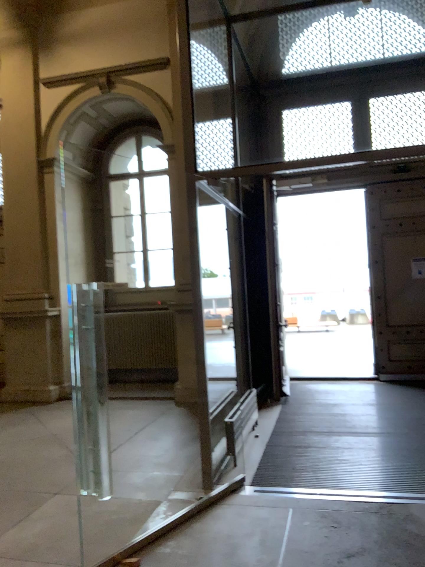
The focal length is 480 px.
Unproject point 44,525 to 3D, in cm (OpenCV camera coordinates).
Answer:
(-109, 156, 305)

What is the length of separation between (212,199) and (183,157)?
0.39m

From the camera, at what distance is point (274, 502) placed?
318 centimetres

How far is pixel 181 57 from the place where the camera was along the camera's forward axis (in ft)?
11.7

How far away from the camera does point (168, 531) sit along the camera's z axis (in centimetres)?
289

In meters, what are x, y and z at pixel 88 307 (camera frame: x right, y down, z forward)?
(-0.68, 0.14, 2.60)

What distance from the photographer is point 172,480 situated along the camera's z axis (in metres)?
3.63

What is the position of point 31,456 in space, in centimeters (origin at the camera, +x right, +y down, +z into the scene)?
(-165, 158, 431)

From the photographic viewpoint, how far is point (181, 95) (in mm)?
3561

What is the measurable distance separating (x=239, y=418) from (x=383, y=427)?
55.4 inches

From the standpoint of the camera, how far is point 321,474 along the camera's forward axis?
11.8ft

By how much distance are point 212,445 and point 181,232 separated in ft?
6.49

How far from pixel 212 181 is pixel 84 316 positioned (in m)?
1.55

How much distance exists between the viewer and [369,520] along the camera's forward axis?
113 inches

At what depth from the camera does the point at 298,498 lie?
320 cm

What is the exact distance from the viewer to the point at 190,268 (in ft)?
11.8

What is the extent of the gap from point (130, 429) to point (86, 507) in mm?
1658
